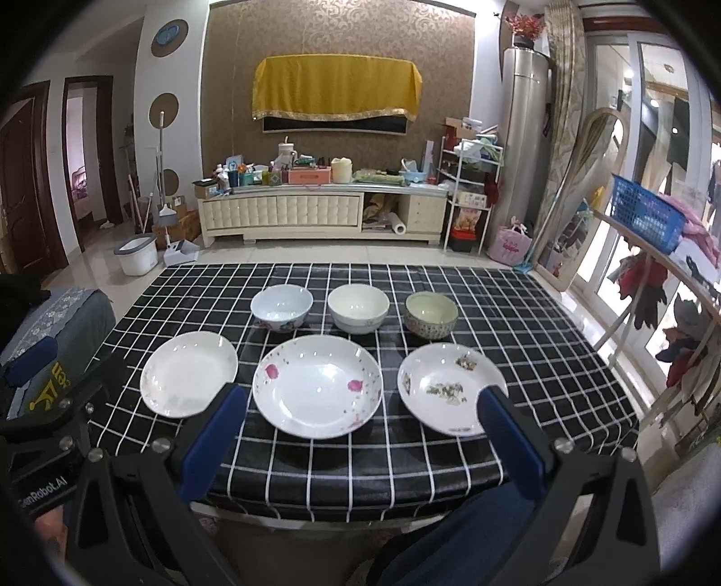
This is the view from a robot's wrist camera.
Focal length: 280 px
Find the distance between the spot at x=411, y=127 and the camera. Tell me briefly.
Roughly 1.747 m from the viewpoint.
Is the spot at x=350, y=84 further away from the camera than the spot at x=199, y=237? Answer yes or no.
No
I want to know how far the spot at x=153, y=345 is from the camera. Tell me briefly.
Looks like 0.435 m.
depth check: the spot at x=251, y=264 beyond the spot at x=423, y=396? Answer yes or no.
Yes
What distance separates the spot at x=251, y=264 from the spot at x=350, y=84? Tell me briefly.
About 1.655 m.
